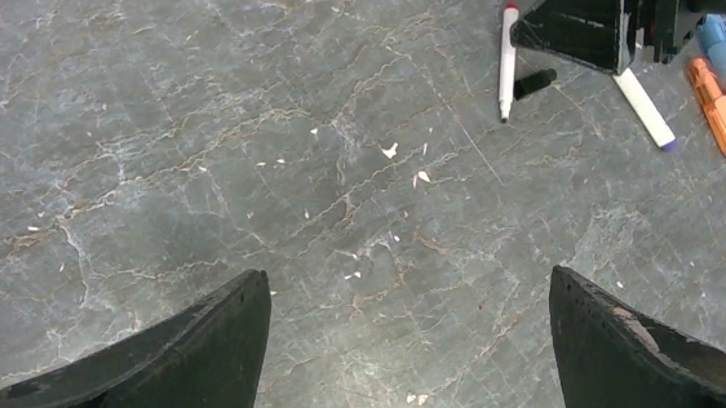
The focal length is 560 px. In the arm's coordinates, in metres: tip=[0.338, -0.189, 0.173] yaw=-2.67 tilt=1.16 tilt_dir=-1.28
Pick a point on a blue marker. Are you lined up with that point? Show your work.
Blue marker: pixel (720, 45)
Where the gripper would land if lowered straight down: (296, 314)
Gap right in the image ≈ 0.323 m
Gap up in the image ≈ 0.217 m
Image right, in the arm's axes = (cos(yaw), sin(yaw)) = (cos(-2.67), sin(-2.67)) = (-0.891, -0.454)
Image up, in the arm's axes = (-sin(yaw), cos(yaw)) = (0.454, -0.891)
Move = gap right × image right + gap up × image up = 0.323 × (-0.891, -0.454) + 0.217 × (0.454, -0.891) = (-0.189, -0.340) m
Goal = tip + move = (0.338, -0.189) + (-0.189, -0.340) = (0.149, -0.529) m
Length of the move = √((-0.189)² + (-0.340)²) = 0.389 m
Lined up (within 0.02 m)? 0.389 ≥ 0.02, so no
